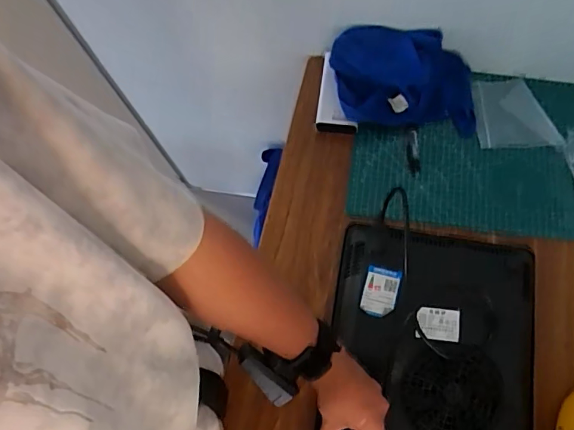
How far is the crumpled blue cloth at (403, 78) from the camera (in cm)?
73.9
